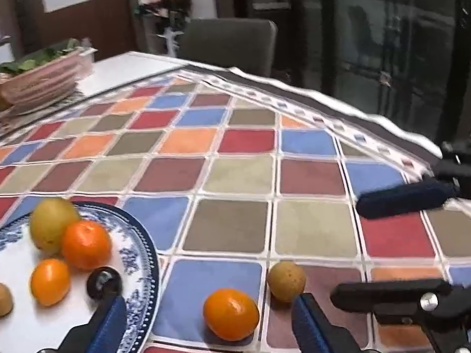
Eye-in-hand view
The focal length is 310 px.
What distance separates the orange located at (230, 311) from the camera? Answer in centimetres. 16.7 centimetres
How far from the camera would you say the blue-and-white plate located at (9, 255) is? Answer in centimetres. 24.7 centimetres
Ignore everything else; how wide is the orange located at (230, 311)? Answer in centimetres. 3.3 centimetres
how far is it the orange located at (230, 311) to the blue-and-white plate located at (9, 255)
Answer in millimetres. 219 millimetres
